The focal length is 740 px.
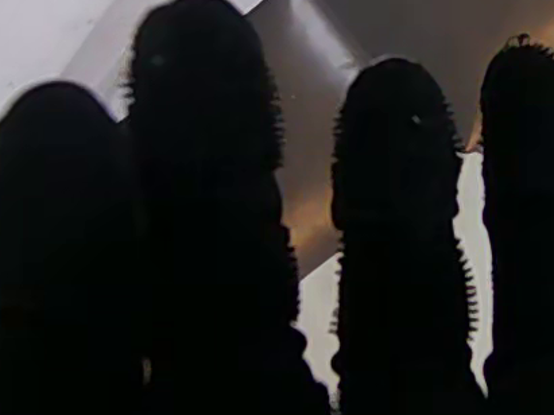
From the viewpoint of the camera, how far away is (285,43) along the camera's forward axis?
53.0cm

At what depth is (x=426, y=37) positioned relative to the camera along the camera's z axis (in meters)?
0.503

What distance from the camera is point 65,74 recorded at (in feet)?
1.205

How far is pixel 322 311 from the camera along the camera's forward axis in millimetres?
548

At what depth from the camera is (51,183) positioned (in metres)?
0.090

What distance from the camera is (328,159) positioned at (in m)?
0.532
